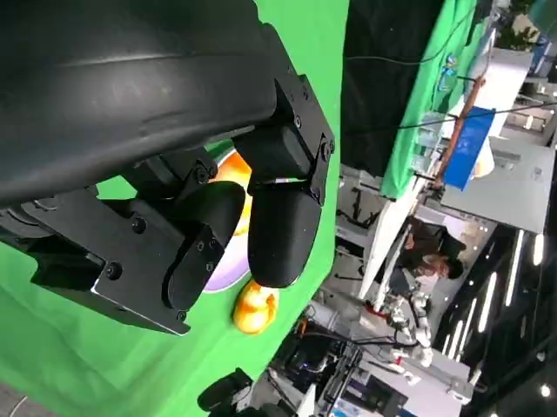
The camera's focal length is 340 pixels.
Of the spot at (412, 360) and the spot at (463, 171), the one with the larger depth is the spot at (412, 360).
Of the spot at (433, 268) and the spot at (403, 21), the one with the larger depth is the spot at (433, 268).
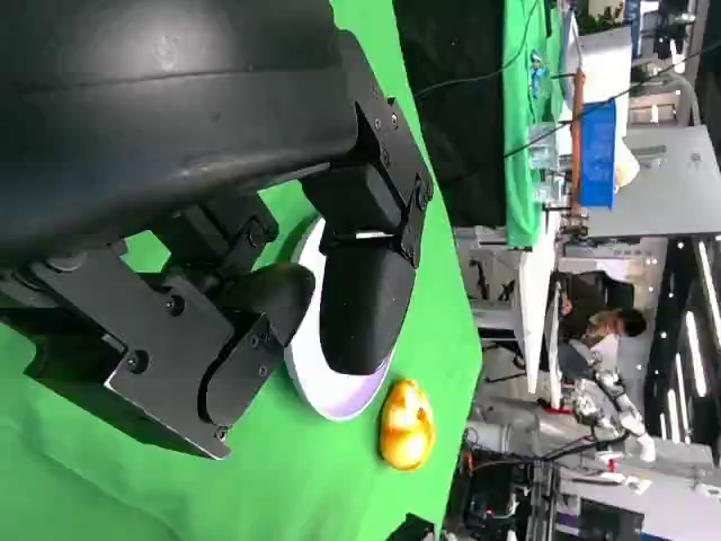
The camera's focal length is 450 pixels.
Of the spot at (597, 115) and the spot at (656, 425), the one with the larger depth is the spot at (656, 425).
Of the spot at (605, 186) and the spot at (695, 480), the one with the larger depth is the spot at (695, 480).
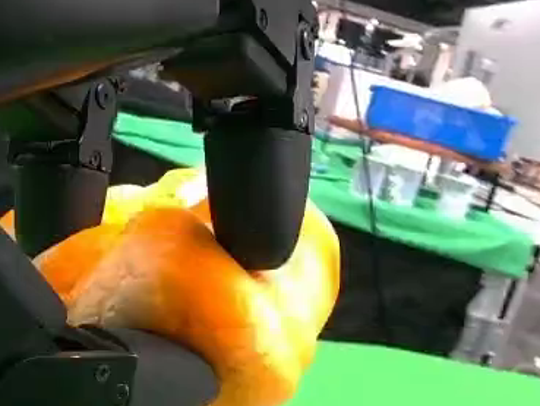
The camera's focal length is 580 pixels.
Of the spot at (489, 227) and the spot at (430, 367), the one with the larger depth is the spot at (489, 227).
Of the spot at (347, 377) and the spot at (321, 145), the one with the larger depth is the spot at (321, 145).
